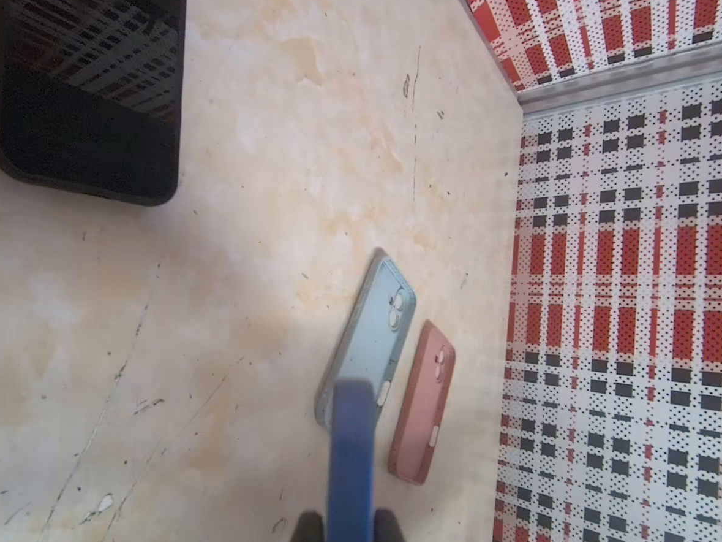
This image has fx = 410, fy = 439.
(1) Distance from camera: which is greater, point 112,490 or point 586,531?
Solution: point 586,531
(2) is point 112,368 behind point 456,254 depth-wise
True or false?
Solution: false
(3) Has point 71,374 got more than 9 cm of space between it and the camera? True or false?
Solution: true
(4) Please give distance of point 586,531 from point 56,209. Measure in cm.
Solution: 78.3 cm
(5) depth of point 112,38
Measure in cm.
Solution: 18.4 cm
